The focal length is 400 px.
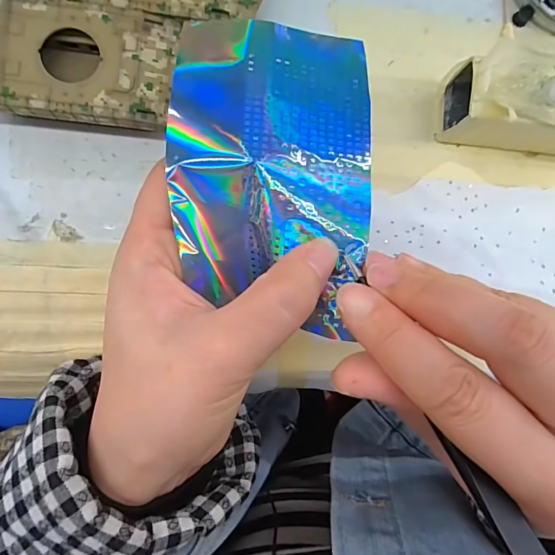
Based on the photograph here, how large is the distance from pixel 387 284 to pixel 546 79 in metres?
0.140

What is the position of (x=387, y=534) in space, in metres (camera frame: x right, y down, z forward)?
(0.055, 0.129, 0.202)

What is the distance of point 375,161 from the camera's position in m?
0.213

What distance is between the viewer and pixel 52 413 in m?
0.143

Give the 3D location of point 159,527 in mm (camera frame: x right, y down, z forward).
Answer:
(-41, 87, 140)

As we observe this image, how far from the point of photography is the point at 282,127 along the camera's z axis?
14.6 cm

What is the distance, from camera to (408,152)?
215 millimetres

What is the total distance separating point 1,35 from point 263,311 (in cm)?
16.8

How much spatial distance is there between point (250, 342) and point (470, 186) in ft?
0.531

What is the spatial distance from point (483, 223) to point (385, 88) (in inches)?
3.55

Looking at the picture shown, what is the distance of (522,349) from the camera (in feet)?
0.337

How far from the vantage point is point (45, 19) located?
175mm

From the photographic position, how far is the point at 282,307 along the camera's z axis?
0.124m

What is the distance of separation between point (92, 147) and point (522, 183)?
0.745 feet

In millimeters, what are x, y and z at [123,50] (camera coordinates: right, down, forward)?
(-68, -101, 178)

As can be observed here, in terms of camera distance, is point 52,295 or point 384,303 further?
point 52,295

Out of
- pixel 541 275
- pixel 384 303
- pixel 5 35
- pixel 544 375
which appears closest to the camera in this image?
pixel 544 375

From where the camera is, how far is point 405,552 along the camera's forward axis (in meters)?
0.192

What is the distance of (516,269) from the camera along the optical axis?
0.719 feet

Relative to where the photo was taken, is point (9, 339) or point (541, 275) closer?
point (9, 339)

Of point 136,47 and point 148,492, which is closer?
point 148,492

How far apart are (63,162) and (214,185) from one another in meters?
0.096

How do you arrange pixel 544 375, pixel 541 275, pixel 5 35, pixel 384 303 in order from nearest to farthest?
pixel 544 375
pixel 384 303
pixel 5 35
pixel 541 275
